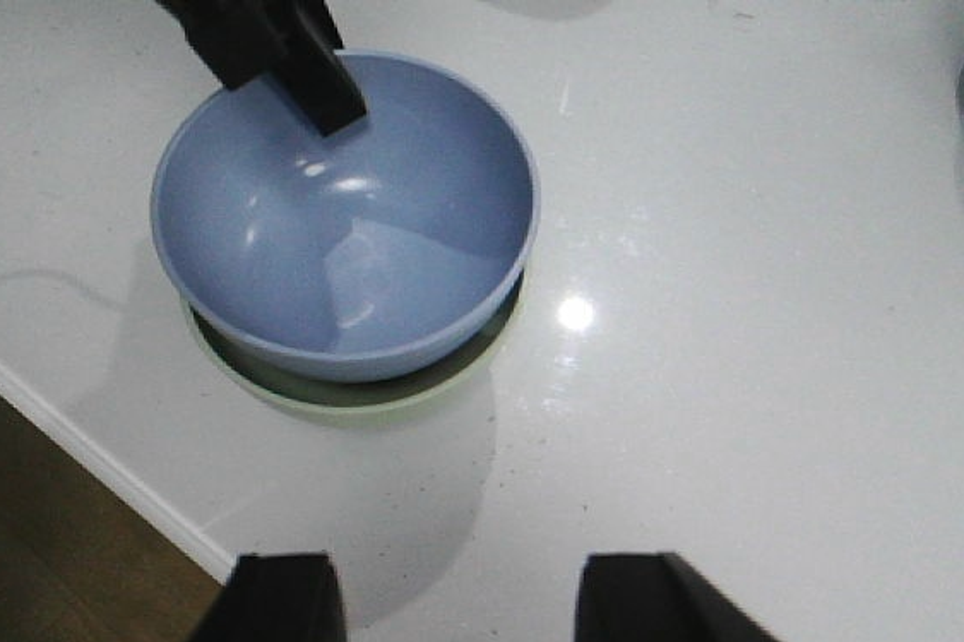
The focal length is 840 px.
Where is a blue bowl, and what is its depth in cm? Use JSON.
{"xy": [351, 225], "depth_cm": 37.1}
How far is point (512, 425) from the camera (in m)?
0.358
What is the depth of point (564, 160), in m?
0.423
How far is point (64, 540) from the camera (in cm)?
112.7
